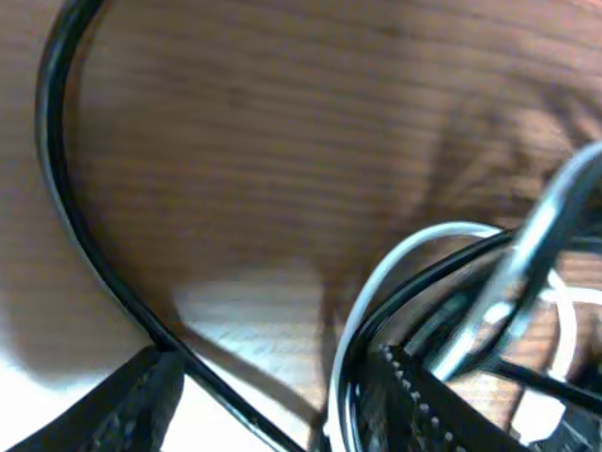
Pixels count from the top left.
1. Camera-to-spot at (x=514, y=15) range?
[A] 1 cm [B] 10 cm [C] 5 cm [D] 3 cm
[B]
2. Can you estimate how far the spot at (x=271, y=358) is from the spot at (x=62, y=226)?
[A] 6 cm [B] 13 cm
[A]
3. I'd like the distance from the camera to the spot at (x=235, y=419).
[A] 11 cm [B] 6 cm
[A]
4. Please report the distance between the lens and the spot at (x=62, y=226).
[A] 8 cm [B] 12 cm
[A]
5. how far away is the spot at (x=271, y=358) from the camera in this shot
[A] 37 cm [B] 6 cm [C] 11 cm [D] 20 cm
[C]
